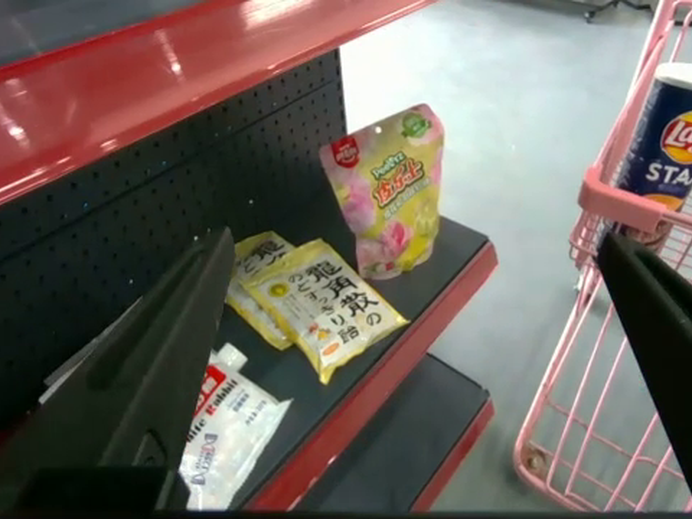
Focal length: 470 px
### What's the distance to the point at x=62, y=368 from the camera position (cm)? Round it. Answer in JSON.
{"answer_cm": 56}

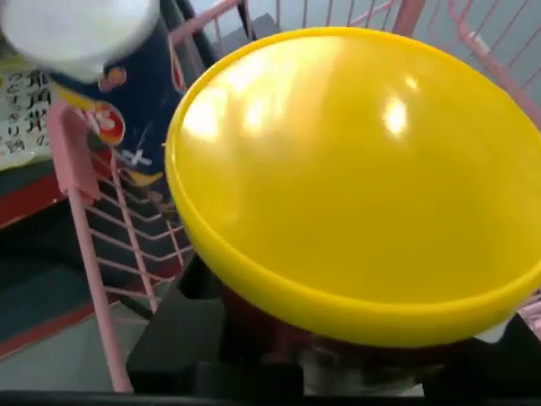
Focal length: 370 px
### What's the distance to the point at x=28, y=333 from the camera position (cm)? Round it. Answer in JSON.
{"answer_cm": 91}

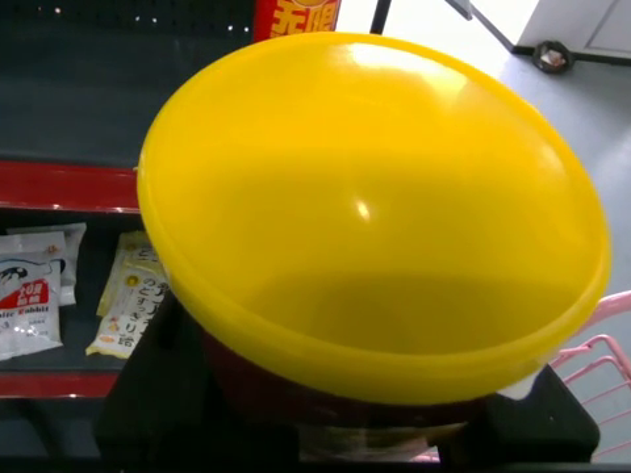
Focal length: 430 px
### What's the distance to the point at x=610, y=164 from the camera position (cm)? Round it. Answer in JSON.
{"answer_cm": 250}

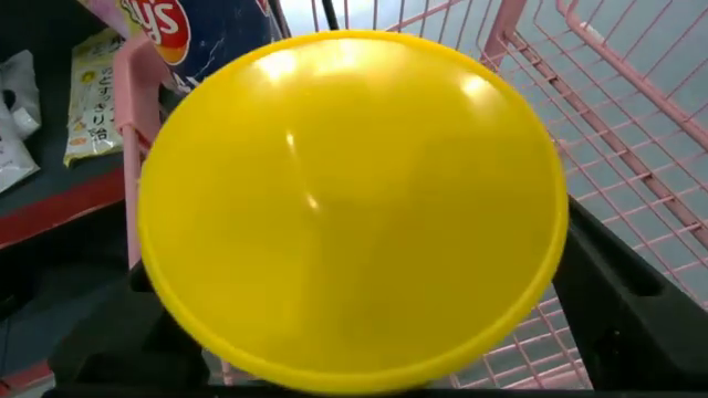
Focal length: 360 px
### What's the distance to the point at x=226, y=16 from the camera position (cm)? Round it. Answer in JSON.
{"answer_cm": 17}

